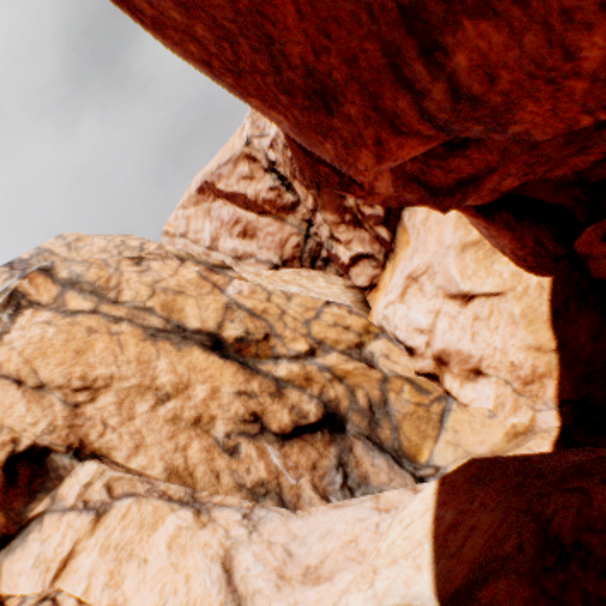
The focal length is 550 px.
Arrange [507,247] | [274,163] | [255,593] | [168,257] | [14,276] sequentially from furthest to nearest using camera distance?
[274,163] → [168,257] → [14,276] → [507,247] → [255,593]

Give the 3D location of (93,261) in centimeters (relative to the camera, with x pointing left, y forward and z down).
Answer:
(876, 2217, -167)

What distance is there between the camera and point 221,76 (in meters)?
3.64

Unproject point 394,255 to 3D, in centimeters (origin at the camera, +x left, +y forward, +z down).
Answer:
(-405, 2586, -202)

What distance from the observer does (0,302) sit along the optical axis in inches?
771

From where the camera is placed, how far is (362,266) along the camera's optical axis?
28.1m

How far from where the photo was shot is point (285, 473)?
17594mm

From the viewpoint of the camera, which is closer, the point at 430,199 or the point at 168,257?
the point at 430,199

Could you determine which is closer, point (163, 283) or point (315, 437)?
point (315, 437)

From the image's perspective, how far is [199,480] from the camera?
16121 millimetres

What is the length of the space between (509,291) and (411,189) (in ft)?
53.1

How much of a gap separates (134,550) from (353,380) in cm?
1128

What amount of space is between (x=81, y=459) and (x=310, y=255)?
2493 centimetres

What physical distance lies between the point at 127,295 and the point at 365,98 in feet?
63.7

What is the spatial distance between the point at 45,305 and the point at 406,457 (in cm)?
1468

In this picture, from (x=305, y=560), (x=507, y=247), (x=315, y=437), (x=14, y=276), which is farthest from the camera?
(x=14, y=276)

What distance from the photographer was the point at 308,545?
36.7 feet

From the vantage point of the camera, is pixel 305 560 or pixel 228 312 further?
pixel 228 312

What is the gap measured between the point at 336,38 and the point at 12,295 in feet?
66.7

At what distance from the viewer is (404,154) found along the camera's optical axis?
3729 mm

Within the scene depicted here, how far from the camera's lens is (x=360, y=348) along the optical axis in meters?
22.6

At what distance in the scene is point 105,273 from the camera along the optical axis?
2160 cm

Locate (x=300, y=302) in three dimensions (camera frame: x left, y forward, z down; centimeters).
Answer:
(21, 2369, 6)
